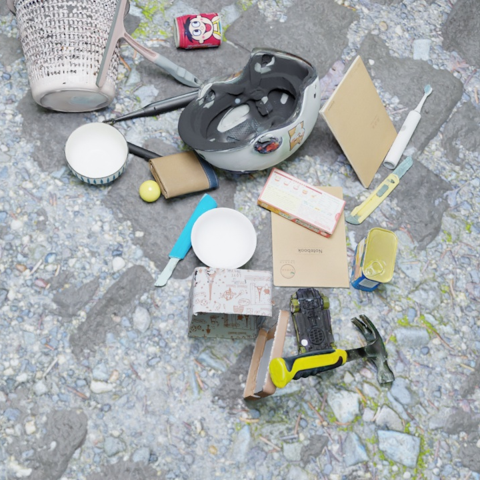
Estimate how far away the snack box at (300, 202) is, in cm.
118.0
